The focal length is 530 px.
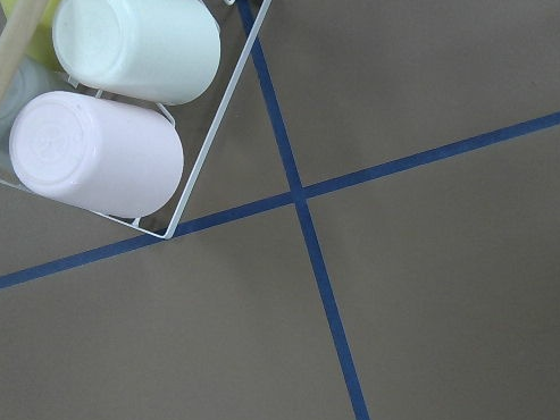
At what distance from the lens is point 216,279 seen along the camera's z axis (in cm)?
42.8

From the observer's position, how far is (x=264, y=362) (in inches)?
16.32

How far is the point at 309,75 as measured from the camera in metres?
0.44

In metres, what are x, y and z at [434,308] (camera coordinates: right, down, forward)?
(0.119, 0.076, 0.405)

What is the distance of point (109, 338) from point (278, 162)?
199mm

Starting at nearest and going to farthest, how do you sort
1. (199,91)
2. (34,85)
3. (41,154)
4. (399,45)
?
(41,154)
(34,85)
(199,91)
(399,45)

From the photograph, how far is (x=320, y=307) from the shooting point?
41.5cm

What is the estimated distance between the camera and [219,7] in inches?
18.09

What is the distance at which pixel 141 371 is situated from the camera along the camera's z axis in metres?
0.42

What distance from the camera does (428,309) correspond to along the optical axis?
1.329 ft

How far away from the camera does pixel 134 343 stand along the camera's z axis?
0.43m

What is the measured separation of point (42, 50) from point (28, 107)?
0.07 m

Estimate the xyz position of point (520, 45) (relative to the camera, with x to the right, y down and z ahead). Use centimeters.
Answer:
(19.5, -13.3, 42.4)

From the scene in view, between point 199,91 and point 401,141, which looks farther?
point 401,141

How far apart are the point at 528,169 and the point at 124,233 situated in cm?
33.0

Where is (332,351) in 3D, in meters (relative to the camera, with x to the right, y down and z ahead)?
(0.041, 0.110, 0.410)

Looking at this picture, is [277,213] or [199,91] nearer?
[199,91]

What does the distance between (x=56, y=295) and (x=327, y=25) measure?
1.050ft

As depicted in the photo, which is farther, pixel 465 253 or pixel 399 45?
pixel 399 45

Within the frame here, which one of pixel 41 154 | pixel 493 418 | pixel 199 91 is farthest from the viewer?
pixel 493 418

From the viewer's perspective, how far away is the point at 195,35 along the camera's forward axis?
333 millimetres

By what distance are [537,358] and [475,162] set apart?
0.15 meters

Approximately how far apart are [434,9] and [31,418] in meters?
0.47
